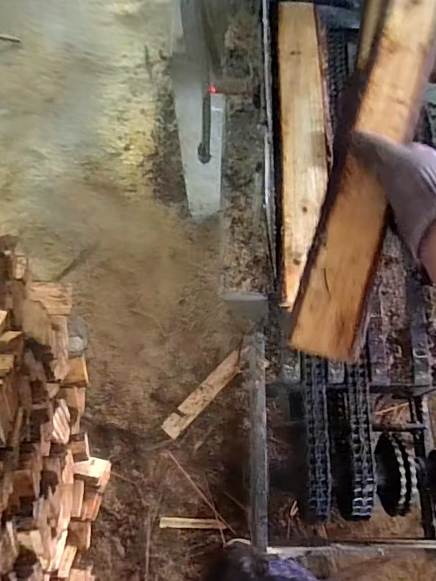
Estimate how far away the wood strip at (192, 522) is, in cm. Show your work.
Opposite edges: (158, 523), (225, 525)
Physical span ~ 20.2 cm
Span in pixels = sqrt((225 - 158)**2 + (525 - 523)**2) = 67 px
Focal length ~ 450 px
Depth = focal length * physical span / span in pixels = 450 * 20.2 / 67 = 135.7 cm
